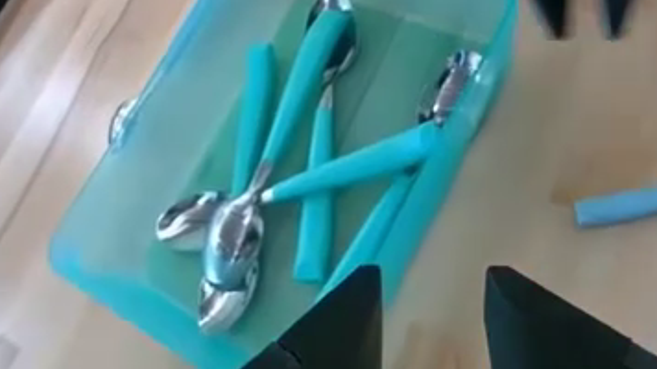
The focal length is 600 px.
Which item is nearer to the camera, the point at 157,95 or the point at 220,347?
the point at 220,347

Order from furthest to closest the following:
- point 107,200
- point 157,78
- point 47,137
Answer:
point 47,137
point 107,200
point 157,78

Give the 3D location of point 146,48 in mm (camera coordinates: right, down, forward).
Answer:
(-139, -105, 475)

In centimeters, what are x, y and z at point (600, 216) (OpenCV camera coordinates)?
(14.6, 1.7, 30.8)

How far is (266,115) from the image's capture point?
0.406m

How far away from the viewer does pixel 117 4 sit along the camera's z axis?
0.502 meters

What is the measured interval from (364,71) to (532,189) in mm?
137

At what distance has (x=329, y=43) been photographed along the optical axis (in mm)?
392

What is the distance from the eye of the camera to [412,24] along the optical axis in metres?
0.397

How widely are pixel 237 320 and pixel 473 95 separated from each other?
19.5 cm

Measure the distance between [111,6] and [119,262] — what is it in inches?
8.66

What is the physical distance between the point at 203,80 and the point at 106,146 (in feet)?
0.292

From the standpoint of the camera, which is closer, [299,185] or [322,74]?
[299,185]

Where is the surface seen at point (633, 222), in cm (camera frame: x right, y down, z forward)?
(16.5, 2.0, 30.9)

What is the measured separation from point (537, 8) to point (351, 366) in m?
0.234

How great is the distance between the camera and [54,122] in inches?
19.03

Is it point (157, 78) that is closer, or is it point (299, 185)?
point (299, 185)

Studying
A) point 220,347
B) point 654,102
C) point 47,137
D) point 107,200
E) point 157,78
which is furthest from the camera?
point 47,137

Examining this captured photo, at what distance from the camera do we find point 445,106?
1.139 ft

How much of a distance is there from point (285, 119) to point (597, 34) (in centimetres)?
20.0

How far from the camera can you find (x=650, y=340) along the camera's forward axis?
28.9 centimetres

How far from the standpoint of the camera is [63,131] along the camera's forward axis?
0.477 metres

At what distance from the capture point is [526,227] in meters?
0.329
